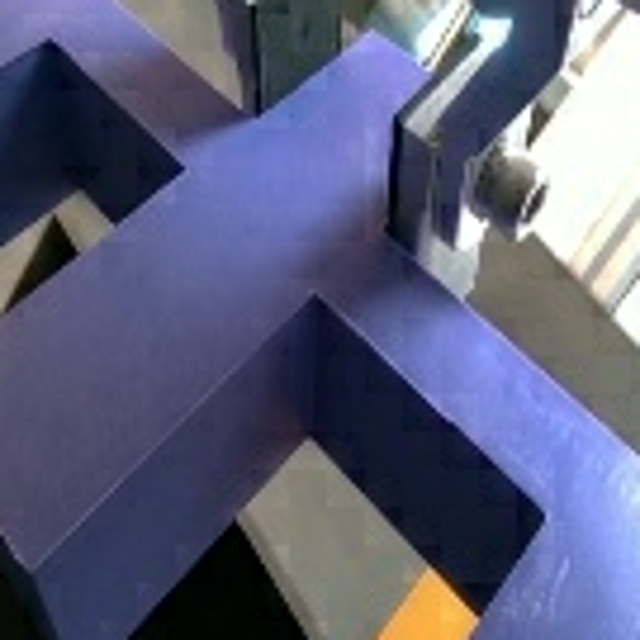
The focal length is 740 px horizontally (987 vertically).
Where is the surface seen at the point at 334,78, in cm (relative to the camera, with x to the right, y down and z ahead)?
(0.3, -3.4, 14.3)

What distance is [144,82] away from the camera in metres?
0.140

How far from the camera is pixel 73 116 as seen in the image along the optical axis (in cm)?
15.2

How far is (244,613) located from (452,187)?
0.249 ft

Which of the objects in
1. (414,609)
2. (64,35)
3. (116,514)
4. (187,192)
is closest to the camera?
(116,514)

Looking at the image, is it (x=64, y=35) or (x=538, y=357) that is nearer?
(x=64, y=35)

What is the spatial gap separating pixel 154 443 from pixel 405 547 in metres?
0.298

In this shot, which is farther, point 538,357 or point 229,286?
point 538,357

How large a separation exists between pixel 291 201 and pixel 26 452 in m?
0.052

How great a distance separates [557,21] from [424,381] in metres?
0.041

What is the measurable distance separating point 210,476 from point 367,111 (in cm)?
5.9

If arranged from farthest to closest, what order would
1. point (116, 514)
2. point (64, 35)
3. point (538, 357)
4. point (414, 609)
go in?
1. point (538, 357)
2. point (414, 609)
3. point (64, 35)
4. point (116, 514)

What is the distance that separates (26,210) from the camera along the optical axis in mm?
157

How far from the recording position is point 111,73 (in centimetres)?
14.1

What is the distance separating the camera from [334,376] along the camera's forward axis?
0.389 feet

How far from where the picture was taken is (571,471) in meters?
0.100

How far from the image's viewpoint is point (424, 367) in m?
0.108

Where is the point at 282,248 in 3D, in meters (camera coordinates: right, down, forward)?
(-0.006, -0.008, 0.119)

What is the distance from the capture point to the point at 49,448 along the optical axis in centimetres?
9.7

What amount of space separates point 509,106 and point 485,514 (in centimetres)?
4.4

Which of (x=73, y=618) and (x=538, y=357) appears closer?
(x=73, y=618)

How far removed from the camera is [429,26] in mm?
2961

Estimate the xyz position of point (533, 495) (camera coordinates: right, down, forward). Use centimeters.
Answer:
(2.9, 1.8, 9.8)
